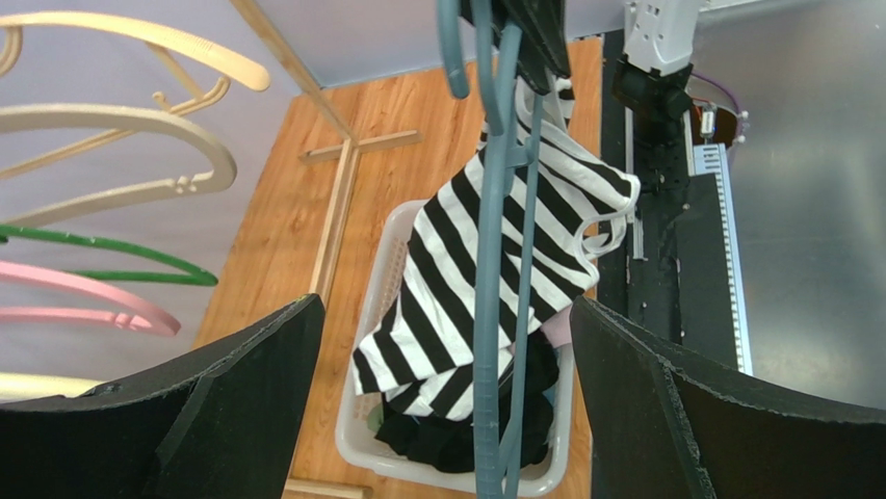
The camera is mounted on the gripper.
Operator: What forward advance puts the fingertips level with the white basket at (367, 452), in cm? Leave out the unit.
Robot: 6.7
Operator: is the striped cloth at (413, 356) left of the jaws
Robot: yes
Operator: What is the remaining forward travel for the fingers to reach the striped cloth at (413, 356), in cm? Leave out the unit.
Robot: 11.3
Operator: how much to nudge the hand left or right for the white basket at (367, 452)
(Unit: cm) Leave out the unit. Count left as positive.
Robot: 9.2
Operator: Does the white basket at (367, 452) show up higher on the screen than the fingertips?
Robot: no
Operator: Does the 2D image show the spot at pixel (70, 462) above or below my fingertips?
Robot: below
